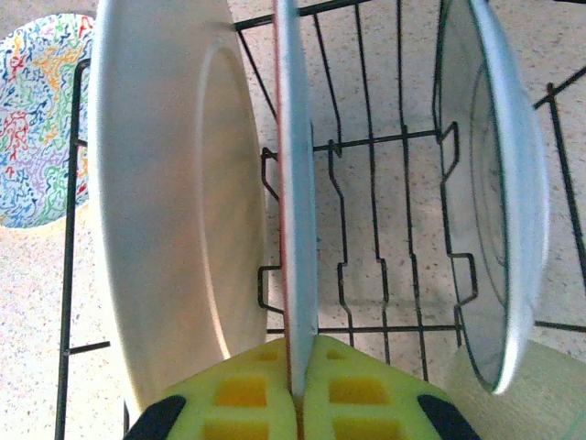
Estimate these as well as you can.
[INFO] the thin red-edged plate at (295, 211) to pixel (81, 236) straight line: 383 mm.
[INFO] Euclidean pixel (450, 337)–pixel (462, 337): 9 mm.
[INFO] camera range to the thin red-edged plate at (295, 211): 62 mm.
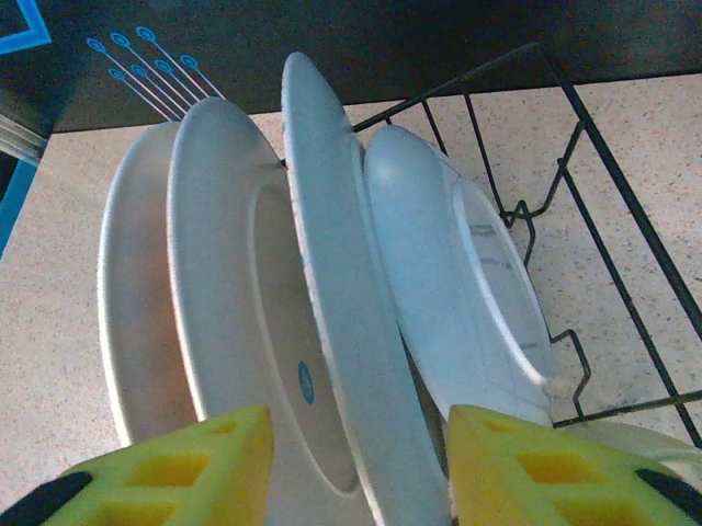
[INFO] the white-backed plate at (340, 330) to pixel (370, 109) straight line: 364 mm.
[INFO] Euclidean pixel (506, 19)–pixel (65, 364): 563 mm.
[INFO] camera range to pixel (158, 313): 135 mm.
